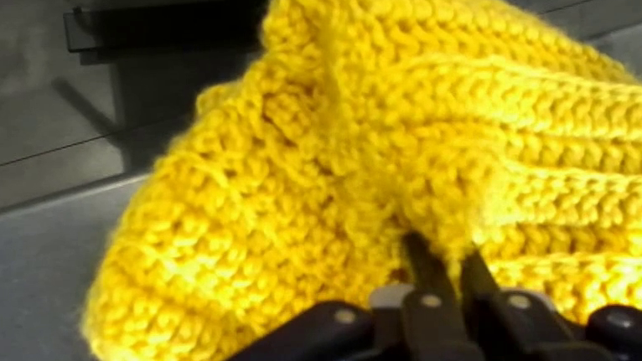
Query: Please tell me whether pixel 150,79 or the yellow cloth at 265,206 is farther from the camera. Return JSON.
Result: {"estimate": "pixel 150,79"}
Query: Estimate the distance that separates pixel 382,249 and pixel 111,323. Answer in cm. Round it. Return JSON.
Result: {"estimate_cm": 7}
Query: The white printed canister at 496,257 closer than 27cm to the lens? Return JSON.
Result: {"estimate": null}
